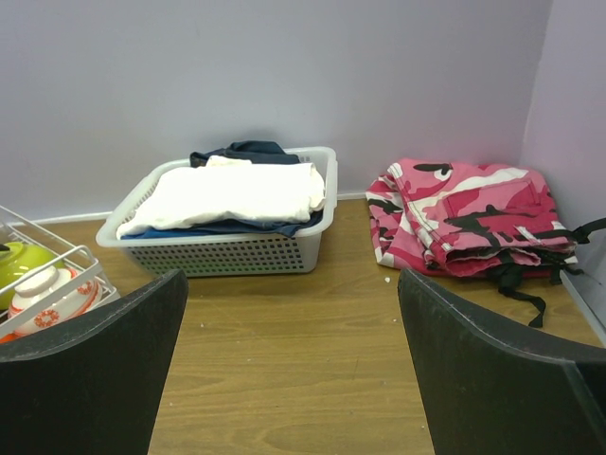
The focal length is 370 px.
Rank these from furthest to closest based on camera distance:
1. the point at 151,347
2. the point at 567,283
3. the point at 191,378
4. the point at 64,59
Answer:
the point at 64,59
the point at 567,283
the point at 191,378
the point at 151,347

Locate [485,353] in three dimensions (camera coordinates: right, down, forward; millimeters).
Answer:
(37, 26, 77)

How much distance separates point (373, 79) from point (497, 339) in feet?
2.005

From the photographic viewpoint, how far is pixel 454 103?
63.3 cm

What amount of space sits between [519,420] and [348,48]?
0.619 metres

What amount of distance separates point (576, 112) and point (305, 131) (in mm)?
413

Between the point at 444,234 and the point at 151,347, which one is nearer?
the point at 151,347

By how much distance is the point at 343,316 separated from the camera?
0.488 m

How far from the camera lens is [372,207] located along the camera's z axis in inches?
25.88

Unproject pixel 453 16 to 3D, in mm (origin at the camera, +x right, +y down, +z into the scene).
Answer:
(223, -321, 555)

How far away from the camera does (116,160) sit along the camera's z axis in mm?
745

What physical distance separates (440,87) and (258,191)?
0.354 m

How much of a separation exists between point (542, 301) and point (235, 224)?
0.398 m

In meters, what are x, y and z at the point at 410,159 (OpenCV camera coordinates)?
(0.193, -0.128, 0.683)

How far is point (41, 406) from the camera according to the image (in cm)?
6.9

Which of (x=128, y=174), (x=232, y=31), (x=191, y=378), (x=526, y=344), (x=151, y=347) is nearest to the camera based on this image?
(x=526, y=344)

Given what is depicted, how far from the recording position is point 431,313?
0.360 feet

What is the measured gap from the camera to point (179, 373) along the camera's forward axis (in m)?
0.450

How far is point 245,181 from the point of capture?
0.580 meters

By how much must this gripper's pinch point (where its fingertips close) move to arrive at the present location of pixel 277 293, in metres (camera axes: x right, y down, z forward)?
(-0.034, 0.073, 0.391)

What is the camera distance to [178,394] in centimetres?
42.8

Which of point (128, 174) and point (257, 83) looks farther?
point (128, 174)

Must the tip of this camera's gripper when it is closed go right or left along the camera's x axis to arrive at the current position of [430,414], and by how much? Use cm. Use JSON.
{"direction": "right", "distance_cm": 4.4}

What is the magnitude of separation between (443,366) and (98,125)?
776 mm

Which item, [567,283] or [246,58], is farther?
[246,58]

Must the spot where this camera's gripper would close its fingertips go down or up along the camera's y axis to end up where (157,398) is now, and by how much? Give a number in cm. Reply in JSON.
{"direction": "down", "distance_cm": 3.6}

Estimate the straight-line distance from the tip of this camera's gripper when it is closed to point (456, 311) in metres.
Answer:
0.070
